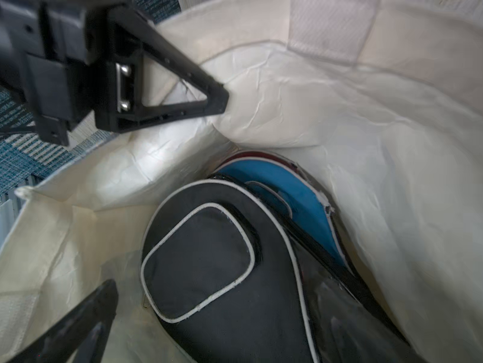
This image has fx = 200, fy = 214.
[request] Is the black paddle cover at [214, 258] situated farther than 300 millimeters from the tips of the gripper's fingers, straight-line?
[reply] No
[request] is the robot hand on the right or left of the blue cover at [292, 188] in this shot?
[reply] Left
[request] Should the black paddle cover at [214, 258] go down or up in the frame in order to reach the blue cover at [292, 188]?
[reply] Up
